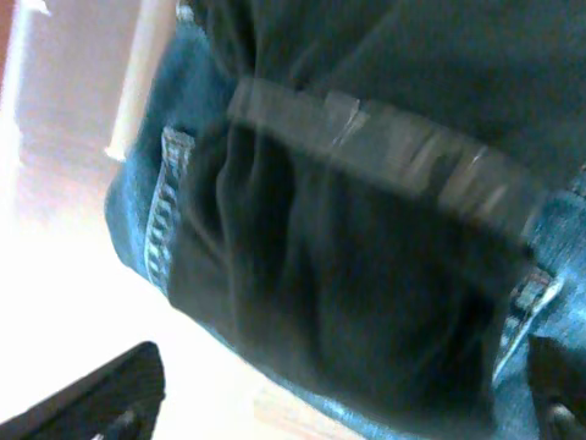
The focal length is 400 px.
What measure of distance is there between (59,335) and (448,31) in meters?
0.33

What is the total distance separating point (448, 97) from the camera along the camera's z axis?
10.5 cm

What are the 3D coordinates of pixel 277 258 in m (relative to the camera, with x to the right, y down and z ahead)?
(-0.004, 0.012, 0.120)

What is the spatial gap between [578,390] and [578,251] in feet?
0.20

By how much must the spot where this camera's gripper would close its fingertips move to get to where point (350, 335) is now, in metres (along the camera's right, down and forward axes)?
(0.008, -0.002, 0.017)

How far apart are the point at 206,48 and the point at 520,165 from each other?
4.45 inches

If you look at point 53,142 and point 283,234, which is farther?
point 53,142

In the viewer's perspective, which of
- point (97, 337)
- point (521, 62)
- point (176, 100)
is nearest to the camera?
point (521, 62)

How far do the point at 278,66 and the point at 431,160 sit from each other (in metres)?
0.06

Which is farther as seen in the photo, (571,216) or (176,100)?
(176,100)

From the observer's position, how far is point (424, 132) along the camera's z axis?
0.348ft

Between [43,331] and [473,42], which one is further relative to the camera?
[43,331]

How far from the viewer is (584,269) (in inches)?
4.29

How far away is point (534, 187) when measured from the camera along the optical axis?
0.334 ft

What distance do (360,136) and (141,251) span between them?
0.350 ft

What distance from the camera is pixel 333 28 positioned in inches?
4.58

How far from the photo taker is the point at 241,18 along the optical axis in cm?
13.3

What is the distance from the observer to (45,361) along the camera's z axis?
313 mm

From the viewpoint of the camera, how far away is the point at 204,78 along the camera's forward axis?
148 mm

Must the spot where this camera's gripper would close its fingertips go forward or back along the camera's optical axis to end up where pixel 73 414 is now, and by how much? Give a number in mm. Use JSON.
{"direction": "back", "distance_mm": 30}

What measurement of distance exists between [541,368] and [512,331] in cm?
5.0

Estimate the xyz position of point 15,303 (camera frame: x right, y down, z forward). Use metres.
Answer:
(-0.209, 0.063, 0.318)

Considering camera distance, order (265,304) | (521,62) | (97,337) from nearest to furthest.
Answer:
(521,62) < (265,304) < (97,337)

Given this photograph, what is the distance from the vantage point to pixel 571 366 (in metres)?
0.07

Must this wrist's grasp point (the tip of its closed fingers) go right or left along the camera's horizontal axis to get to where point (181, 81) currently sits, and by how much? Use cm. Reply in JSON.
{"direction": "left", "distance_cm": 5.0}

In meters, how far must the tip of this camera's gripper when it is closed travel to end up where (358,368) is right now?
0.02

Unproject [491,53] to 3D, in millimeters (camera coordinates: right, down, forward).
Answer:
(53, -44, 100)
